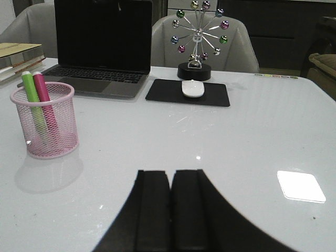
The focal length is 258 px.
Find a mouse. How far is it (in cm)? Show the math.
Position in the image: (192, 87)
Endpoints: (181, 88), (204, 88)
Size in pixels = 204 - 181 = 23 px
True size: about 5.8 cm
Distance from the camera = focal length * true size / size in pixels = 258 * 5.8 / 23 = 65.1 cm
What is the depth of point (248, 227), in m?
0.076
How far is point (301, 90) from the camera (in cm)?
74.5
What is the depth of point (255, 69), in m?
0.902
